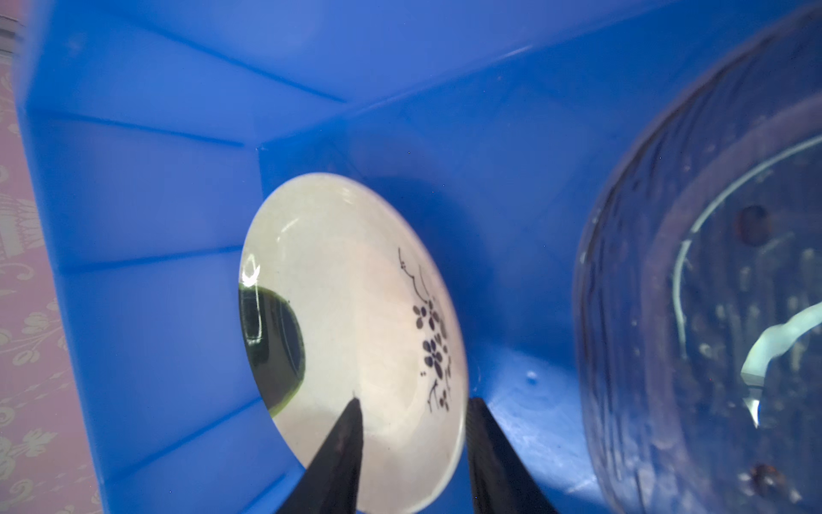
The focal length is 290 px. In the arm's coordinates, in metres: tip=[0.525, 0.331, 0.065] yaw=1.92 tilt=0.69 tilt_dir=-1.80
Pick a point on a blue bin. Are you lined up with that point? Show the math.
Blue bin: at (480, 108)
Going straight down, the gripper lands at: (443, 381)
Error right in the picture: about 0.010 m
Error up in the picture: about 0.097 m
Picture right, in the arm's axes = (cos(yaw), sin(yaw)) = (cos(1.92), sin(1.92)) = (-0.342, 0.940)
Picture up, in the arm's axes = (-sin(yaw), cos(yaw)) = (-0.940, -0.342)
Move = error right * picture right + error up * picture up = 0.010 * (-0.342, 0.940) + 0.097 * (-0.940, -0.342) = (-0.095, -0.024) m
Target = tip + move = (0.525, 0.331) + (-0.095, -0.024) = (0.430, 0.307) m
Distance to move = sqrt((-0.095)^2 + (-0.024)^2) = 0.098 m
Lined up (within 0.02 m)? 0.098 >= 0.02, so no
